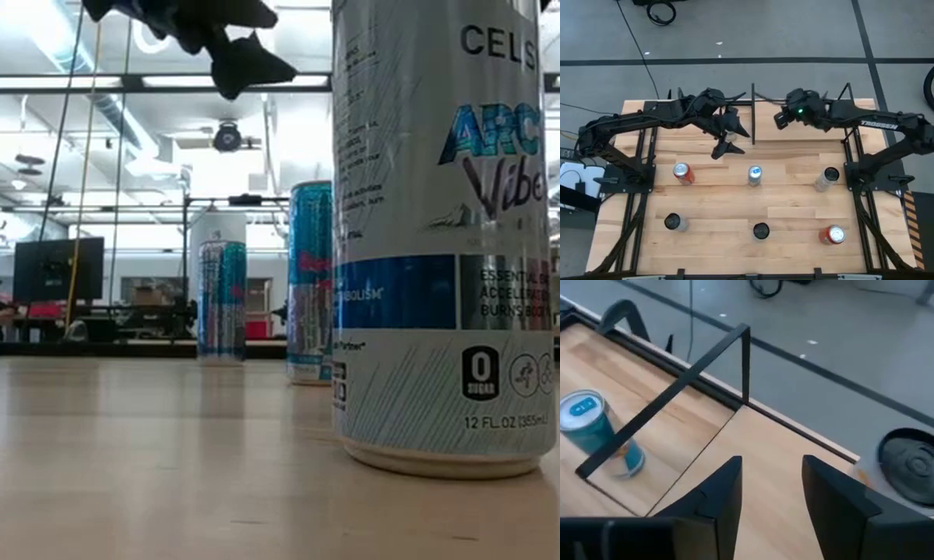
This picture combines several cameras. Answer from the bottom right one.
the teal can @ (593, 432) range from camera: 26.1cm.
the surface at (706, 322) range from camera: 192.1cm.
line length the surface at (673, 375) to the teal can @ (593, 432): 22.7cm.
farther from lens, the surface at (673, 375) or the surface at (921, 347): The surface at (921, 347).
